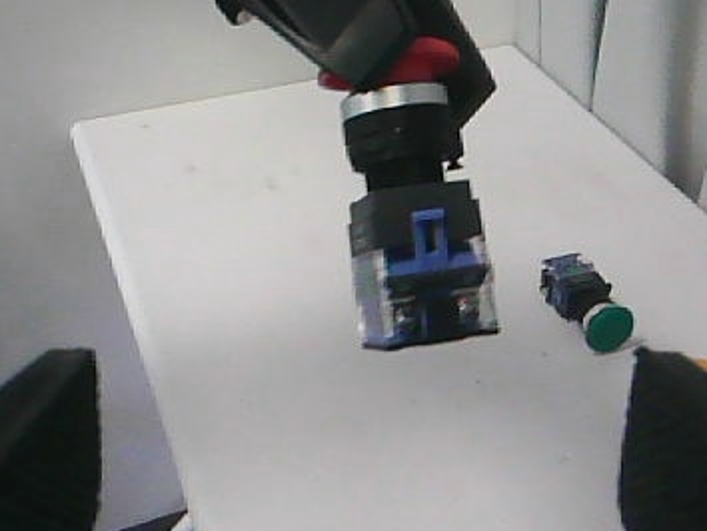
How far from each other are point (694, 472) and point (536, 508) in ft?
1.787

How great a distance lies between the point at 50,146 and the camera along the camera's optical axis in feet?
3.075

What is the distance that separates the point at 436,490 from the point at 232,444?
0.135 metres

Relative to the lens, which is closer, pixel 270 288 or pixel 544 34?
pixel 270 288

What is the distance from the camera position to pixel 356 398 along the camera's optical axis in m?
0.687

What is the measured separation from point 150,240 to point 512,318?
11.76 inches

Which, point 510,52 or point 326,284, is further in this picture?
point 510,52

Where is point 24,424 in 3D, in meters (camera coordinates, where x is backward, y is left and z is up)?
(-0.094, 0.031, -0.015)

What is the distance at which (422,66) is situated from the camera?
24.9cm

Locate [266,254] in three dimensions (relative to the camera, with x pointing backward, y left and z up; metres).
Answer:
(-0.798, 0.070, 0.009)

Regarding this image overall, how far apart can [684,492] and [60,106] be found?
88.7cm

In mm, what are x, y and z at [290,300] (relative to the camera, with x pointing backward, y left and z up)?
(-757, 48, -26)

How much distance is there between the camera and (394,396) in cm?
68.7

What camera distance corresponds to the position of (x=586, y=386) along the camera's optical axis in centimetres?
69.7

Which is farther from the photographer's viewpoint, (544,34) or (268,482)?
(544,34)

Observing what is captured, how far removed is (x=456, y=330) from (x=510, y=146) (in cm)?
69.9

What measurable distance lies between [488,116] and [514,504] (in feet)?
1.466

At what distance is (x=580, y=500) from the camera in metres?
0.627

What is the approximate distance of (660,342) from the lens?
0.731 metres

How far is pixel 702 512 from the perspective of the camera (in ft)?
0.318

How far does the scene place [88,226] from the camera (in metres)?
1.011

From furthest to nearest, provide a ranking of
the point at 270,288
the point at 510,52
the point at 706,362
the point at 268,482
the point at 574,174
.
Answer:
1. the point at 510,52
2. the point at 574,174
3. the point at 270,288
4. the point at 706,362
5. the point at 268,482

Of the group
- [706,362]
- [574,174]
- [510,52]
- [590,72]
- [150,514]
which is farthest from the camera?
[150,514]
